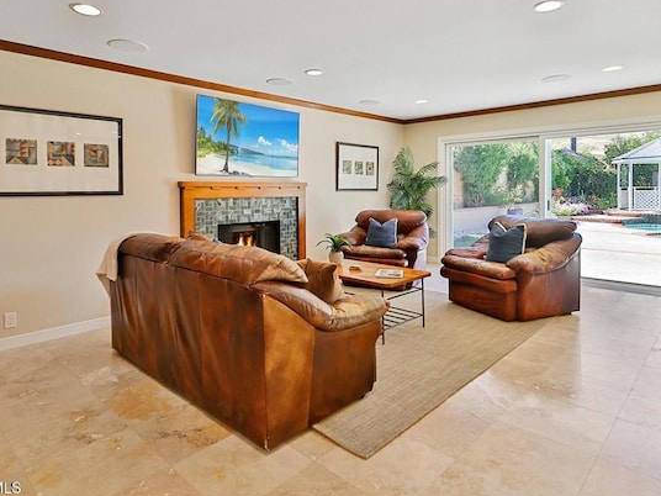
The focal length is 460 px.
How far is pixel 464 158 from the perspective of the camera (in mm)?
7119

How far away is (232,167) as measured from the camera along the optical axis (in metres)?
5.06

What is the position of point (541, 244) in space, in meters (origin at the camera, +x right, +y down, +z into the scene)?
(2.20, -0.03, 4.76)

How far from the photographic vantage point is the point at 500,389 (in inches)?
112

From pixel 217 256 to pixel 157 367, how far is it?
1053mm

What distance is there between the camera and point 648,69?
4521mm

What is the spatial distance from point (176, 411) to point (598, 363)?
9.32 ft

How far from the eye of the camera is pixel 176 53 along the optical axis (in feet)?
12.5

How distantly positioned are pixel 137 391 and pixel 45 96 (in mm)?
2566

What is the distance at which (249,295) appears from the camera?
7.01 feet

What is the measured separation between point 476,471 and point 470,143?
228 inches

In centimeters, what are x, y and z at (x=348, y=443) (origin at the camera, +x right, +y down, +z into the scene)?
(9, 95, 222)

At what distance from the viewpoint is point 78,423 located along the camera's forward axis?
2.44 m

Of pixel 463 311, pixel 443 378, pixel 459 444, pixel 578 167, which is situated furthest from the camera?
pixel 578 167

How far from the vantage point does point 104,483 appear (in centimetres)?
195

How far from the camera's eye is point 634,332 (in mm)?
3909

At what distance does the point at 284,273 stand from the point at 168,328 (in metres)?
0.99

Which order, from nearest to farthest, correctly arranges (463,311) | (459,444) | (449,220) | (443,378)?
1. (459,444)
2. (443,378)
3. (463,311)
4. (449,220)

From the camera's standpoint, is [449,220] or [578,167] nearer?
[578,167]

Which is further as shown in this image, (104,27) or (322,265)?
(104,27)

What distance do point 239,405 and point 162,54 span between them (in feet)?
9.99

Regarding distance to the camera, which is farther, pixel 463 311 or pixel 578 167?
pixel 578 167

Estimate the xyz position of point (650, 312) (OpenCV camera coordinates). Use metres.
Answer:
(3.15, 0.64, 4.52)
